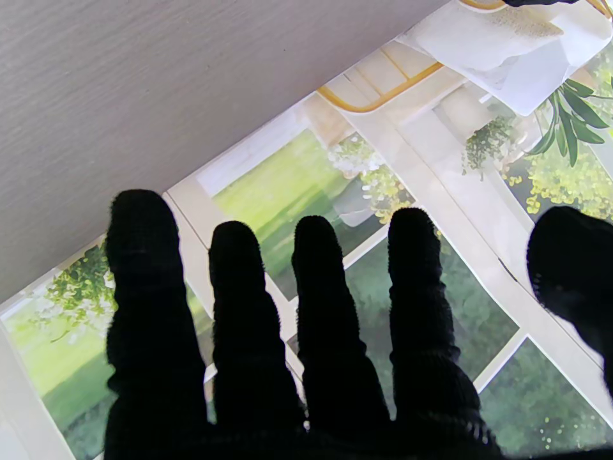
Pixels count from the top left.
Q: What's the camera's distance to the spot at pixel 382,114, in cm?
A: 48.8 centimeters
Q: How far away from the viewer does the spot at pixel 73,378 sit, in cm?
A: 43.0 centimeters
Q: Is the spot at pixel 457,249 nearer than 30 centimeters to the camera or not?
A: no
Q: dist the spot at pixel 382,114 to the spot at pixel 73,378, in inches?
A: 20.5 inches
